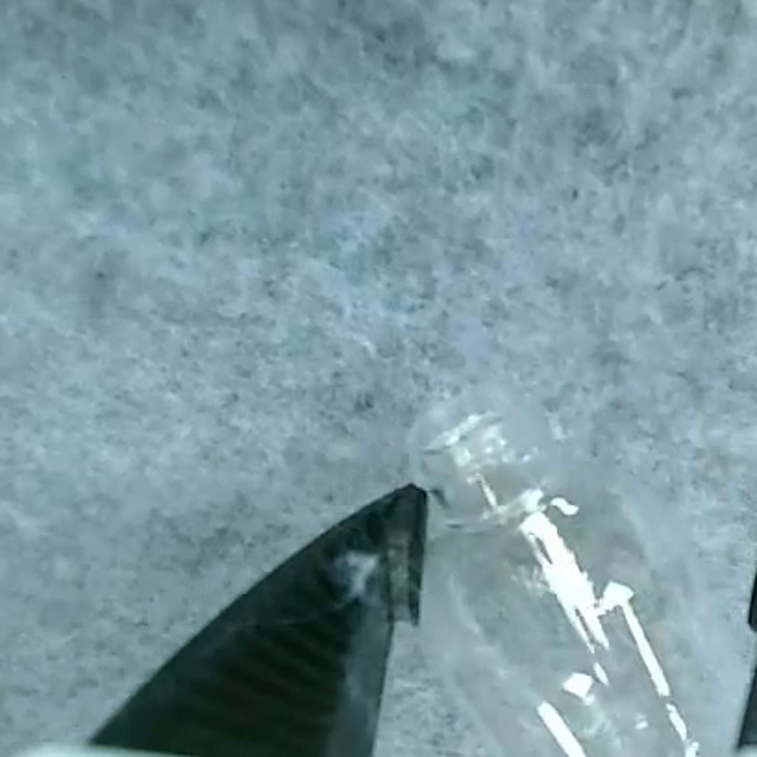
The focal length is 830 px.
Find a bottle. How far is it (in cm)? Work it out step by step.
Pixel: (554, 639)
Opposite edges: (448, 685), (647, 557)
Size in the image = sqrt((647 - 448)**2 + (685 - 557)**2) = 237 px
True size ~ 4.5 cm
Distance from the camera = focal length * true size / size in the image = 830 * 4.5 / 237 = 15.8 cm
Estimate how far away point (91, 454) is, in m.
0.135
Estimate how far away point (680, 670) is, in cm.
15.4
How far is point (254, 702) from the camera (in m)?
0.085
